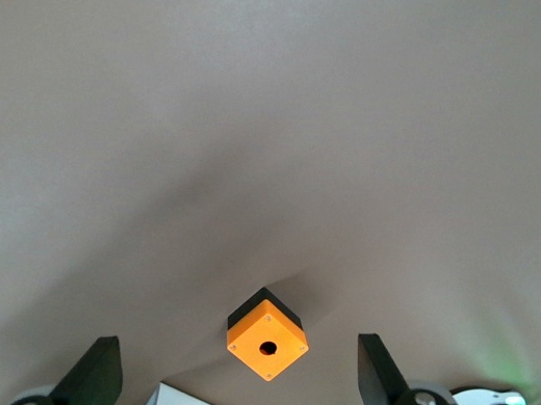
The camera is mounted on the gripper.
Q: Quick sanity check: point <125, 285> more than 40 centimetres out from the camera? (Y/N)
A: Y
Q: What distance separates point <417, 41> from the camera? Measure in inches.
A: 18.1 inches
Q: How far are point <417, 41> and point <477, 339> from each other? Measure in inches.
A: 17.4 inches
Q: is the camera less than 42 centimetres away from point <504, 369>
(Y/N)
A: N
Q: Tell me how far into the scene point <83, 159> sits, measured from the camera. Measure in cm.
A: 47.3 centimetres
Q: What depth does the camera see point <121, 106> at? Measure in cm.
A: 45.7 centimetres
